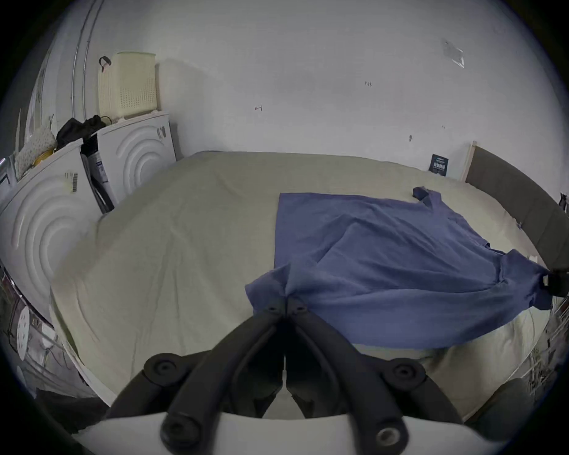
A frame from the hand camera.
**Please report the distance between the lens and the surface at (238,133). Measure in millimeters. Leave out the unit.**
989

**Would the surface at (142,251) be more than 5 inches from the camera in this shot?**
yes

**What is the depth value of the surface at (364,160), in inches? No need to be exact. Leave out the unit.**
35

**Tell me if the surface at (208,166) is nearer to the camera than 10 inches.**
no

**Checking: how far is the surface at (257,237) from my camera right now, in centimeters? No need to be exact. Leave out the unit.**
35

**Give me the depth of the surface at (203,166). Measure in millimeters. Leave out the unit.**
736

